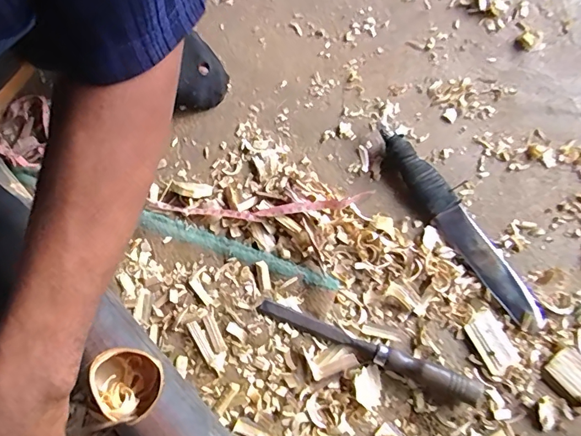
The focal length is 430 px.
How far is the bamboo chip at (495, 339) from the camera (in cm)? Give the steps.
Edges: (473, 314), (507, 370)
Actual span parallel to the image plane ≈ 7.0 cm
Apparent span = √((507 − 473)² + (370 − 314)²) = 66 px
Distance = focal length × actual span / apparent span = 430 × 7.0 / 66 = 45.6 cm
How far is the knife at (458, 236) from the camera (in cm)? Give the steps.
Edges: (380, 133), (542, 327)
Actual span parallel to the image plane ≈ 28.4 cm
Apparent span = √((542 − 380)² + (327 − 133)²) = 253 px
Distance = focal length × actual span / apparent span = 430 × 28.4 / 253 = 48.3 cm
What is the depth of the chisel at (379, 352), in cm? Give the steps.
Edges: (261, 302), (482, 398)
Actual span parallel to the image plane ≈ 25.4 cm
Apparent span = √((482 − 261)² + (398 − 302)²) = 241 px
Distance = focal length × actual span / apparent span = 430 × 25.4 / 241 = 45.3 cm
